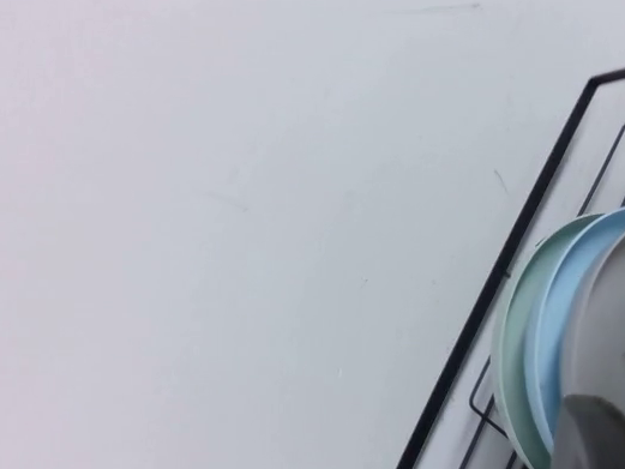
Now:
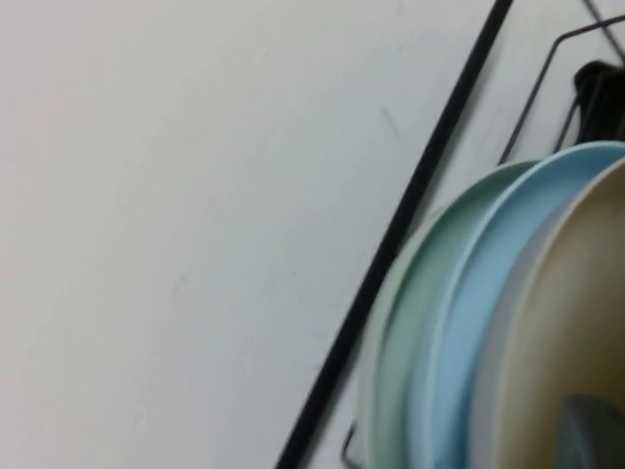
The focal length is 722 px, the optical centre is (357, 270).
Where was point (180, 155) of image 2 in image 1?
[368, 209]
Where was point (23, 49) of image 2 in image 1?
[288, 148]
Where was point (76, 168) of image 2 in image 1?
[312, 218]
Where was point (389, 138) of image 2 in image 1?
[498, 196]
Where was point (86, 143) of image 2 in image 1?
[318, 203]
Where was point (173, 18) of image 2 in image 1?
[367, 124]
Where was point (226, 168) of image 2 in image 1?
[394, 217]
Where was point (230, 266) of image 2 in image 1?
[395, 281]
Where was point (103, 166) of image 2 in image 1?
[326, 216]
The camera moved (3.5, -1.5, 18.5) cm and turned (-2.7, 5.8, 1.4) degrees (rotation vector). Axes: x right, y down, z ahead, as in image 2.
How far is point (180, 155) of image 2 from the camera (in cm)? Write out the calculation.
In image 1: (368, 209)
Lens distortion: small
With the camera's turn undone = (368, 209) rotated by (2.7, -5.8, -1.4) degrees = (293, 175)
Disparity in x = 293 - 180 = 113 px
Pixels from centre = 293 - 357 = -64 px
Depth = (focal length * move right - pixels from centre * move ahead) / disparity = (722 * 3.5 - (-64) * 18.5) / 113 = (2527 - (-1184)) / 113 = 3711 / 113 = 32.8 cm
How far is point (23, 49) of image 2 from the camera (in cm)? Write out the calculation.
In image 1: (288, 148)
Lens distortion: small
With the camera's turn undone = (288, 148) rotated by (2.7, -5.8, -1.4) degrees = (209, 113)
Disparity in x = 209 - 23 = 186 px
Pixels from centre = 209 - 357 = -148 px
Depth = (focal length * move right - pixels from centre * move ahead) / disparity = (722 * 3.5 - (-148) * 18.5) / 186 = (2527 - (-2738)) / 186 = 5265 / 186 = 28.3 cm
